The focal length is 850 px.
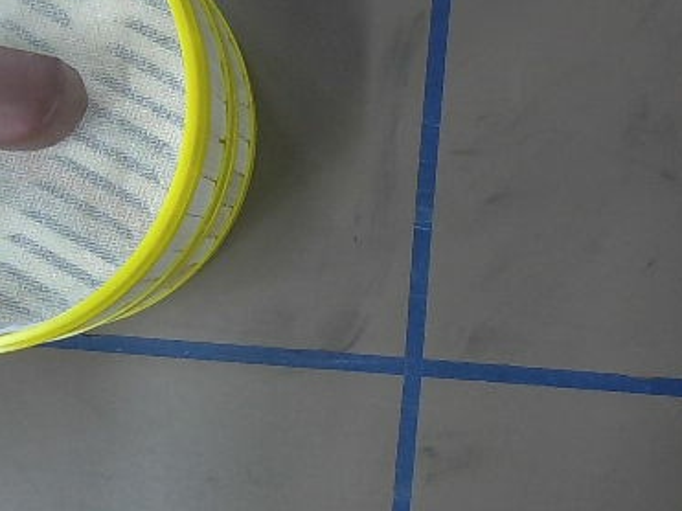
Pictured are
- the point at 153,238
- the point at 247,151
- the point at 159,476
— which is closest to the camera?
the point at 153,238

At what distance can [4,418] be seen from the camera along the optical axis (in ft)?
1.582

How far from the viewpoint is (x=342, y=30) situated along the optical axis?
1.537ft

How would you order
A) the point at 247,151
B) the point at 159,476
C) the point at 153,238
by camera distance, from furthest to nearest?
the point at 159,476
the point at 247,151
the point at 153,238

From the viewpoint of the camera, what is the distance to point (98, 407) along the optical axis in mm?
479

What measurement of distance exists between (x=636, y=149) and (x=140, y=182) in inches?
10.29

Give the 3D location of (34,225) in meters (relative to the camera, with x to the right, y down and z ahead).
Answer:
(-0.140, -0.014, 0.392)

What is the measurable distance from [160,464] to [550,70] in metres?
0.306

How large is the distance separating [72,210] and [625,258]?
0.940 feet

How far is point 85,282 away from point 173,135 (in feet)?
0.255

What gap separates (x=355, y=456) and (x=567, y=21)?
0.867ft

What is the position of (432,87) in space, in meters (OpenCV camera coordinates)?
(0.050, -0.091, 0.466)

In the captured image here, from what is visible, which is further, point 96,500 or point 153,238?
point 96,500

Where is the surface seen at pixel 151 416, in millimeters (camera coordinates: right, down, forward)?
(-107, 91, 477)

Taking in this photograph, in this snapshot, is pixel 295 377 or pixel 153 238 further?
pixel 295 377

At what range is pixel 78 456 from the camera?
480mm

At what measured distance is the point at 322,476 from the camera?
18.54 inches

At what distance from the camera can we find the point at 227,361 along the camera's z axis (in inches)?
18.66

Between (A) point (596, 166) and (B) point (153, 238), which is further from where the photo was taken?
(A) point (596, 166)

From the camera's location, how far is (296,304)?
0.471m

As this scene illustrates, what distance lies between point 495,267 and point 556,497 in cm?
13.2

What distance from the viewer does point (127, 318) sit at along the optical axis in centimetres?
47.7

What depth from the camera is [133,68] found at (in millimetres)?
388
